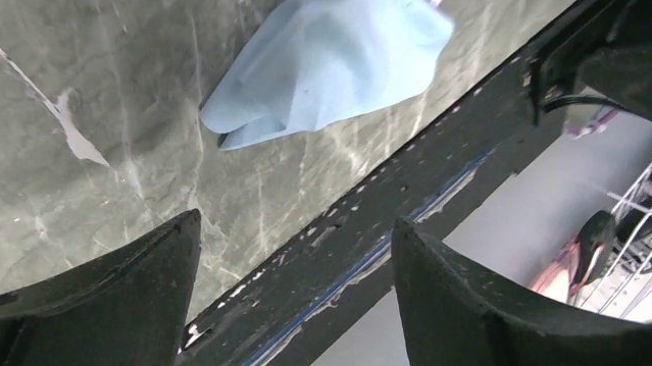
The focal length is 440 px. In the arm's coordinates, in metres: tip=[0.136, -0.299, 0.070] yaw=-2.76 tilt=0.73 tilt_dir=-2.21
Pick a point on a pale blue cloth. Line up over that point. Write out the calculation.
Pale blue cloth: at (337, 59)
Going straight down, the gripper lands at: (216, 154)
Error right in the picture ≈ 0.058 m
Error up in the picture ≈ 0.034 m
Picture right, in the arm's axes = (cos(yaw), sin(yaw)) = (cos(-2.76), sin(-2.76)) = (-0.928, -0.372)
Picture up, in the arm's axes = (-sin(yaw), cos(yaw)) = (0.372, -0.928)
Move = error right * picture right + error up * picture up = 0.058 * (-0.928, -0.372) + 0.034 * (0.372, -0.928) = (-0.041, -0.053) m
New position = tip + move = (0.136, -0.299) + (-0.041, -0.053) = (0.095, -0.352) m
Distance to move = sqrt((-0.041)^2 + (-0.053)^2) = 0.067 m
Lined up to begin with (within 0.02 m)? 0.067 >= 0.02, so no
